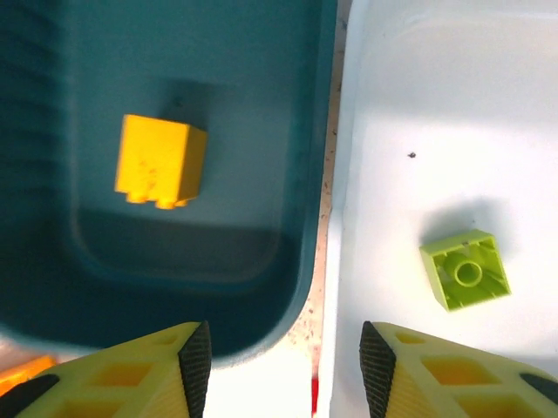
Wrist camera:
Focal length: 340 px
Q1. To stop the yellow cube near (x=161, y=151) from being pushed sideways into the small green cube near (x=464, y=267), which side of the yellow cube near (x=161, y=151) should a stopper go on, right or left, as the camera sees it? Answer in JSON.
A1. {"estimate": "right"}

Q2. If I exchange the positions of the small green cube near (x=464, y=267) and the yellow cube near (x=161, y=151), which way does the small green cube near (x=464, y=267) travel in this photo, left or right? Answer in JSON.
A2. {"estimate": "left"}

